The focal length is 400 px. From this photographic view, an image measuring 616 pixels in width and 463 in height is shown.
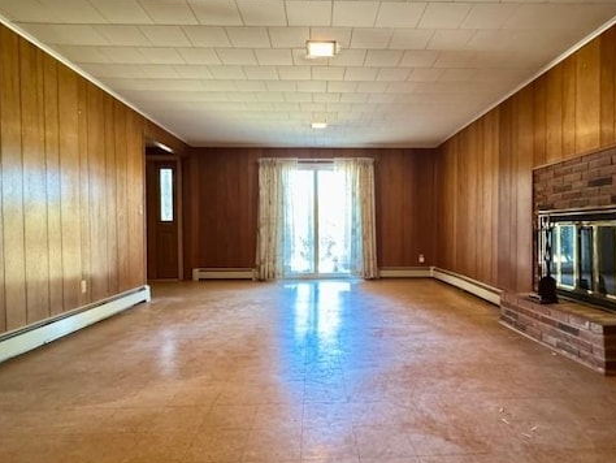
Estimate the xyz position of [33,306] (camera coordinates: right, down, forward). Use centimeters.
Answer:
(-227, 62, 348)

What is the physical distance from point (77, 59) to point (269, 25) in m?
2.00

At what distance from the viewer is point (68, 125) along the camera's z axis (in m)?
4.04

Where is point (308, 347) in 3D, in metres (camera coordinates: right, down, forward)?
(0.01, 0.97, 3.34)

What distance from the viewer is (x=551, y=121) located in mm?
3797

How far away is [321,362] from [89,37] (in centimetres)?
322

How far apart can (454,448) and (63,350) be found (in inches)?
124

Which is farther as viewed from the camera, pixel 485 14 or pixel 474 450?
pixel 485 14

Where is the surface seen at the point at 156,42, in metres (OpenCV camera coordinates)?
(-1.25, -1.58, 3.47)

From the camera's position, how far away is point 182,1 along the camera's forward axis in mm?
2858

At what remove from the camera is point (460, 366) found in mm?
2794

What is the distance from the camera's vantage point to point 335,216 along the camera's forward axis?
7954 millimetres

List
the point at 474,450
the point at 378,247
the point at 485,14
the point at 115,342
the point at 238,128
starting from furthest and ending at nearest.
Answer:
the point at 378,247, the point at 238,128, the point at 115,342, the point at 485,14, the point at 474,450

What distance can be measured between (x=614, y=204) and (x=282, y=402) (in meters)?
2.82

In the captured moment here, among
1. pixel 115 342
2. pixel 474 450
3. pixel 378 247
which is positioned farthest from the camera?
pixel 378 247

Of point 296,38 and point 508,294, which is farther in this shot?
point 508,294

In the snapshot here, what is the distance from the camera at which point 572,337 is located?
2.88 meters

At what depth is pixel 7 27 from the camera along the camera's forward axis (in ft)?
10.7

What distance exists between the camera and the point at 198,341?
3611 mm

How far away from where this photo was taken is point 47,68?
374 centimetres

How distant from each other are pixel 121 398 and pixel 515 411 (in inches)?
87.3

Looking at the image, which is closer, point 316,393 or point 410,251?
point 316,393

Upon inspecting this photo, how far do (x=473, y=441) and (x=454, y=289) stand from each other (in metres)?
4.92
